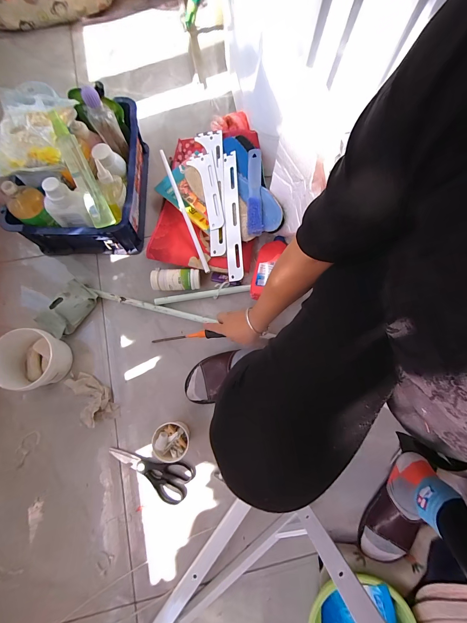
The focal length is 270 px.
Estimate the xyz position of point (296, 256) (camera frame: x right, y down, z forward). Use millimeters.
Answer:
(89, -78, 385)

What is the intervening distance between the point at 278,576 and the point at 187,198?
0.881 metres

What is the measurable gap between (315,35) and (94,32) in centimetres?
85.8

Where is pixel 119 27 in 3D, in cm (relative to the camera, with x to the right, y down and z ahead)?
(-38.6, -95.8, 91.6)

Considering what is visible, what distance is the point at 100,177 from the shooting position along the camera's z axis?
0.565 meters

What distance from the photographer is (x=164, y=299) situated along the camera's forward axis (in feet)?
2.228

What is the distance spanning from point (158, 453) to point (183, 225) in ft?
1.763

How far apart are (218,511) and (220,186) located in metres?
0.755

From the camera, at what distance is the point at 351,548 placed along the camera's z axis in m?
0.554

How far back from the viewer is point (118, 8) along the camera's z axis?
0.918 m

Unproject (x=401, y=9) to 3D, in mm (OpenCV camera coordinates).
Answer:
(270, -484, 436)

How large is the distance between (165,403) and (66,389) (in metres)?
0.221

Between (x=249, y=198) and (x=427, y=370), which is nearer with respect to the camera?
(x=427, y=370)

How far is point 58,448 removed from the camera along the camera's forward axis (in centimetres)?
60.4

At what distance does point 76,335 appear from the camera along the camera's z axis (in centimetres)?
67.2

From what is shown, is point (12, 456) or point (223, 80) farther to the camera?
point (223, 80)

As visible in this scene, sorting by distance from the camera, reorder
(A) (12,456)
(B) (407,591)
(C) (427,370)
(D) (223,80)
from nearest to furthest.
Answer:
(C) (427,370) → (B) (407,591) → (A) (12,456) → (D) (223,80)

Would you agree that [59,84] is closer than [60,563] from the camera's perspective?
No

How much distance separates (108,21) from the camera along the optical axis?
91.0cm

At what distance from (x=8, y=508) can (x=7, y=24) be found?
1375 millimetres

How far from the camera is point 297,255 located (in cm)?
38.4

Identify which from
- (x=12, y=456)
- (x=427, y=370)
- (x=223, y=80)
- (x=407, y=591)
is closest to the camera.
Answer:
(x=427, y=370)

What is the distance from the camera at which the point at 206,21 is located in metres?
0.919
